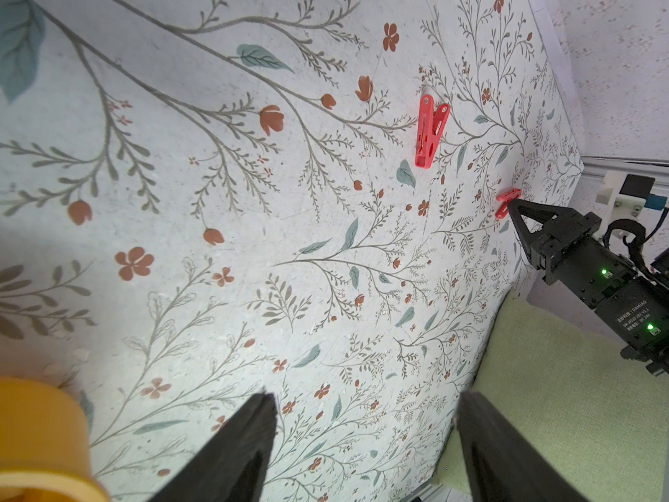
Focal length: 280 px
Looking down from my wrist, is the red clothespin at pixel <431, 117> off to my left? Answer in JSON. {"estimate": false}
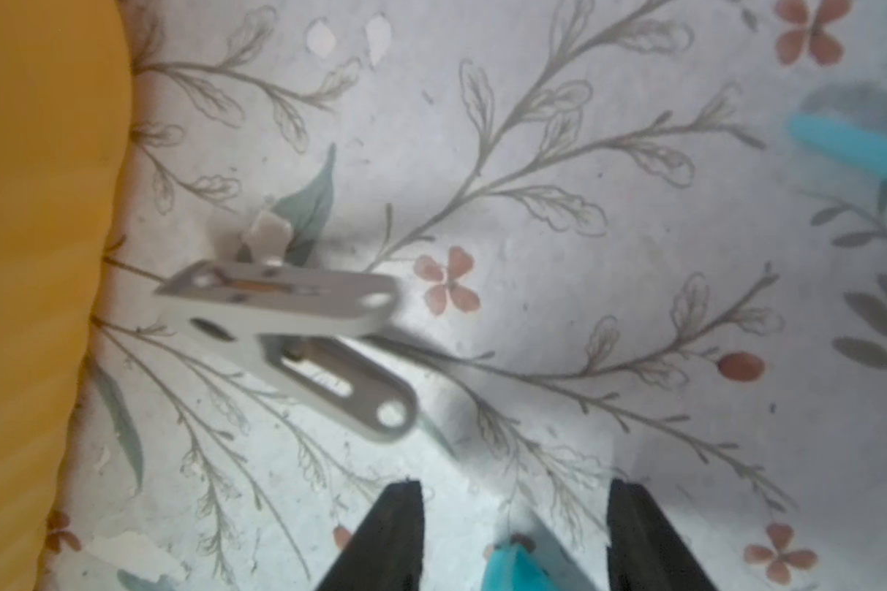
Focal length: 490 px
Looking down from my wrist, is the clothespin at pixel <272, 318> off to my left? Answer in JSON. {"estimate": true}
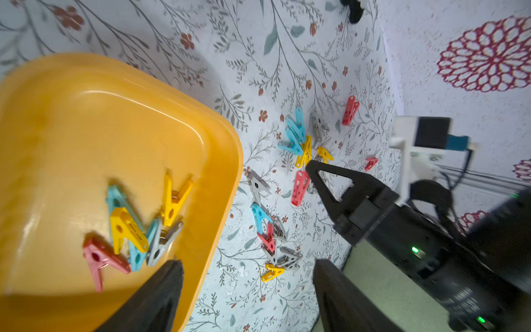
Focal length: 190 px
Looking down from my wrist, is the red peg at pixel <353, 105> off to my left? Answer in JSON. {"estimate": false}
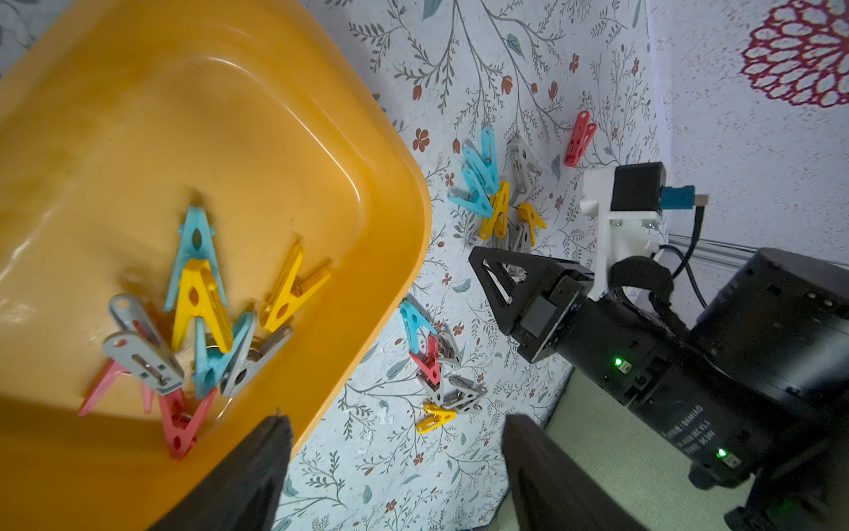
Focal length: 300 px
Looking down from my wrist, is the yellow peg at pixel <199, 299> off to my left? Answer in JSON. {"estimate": true}
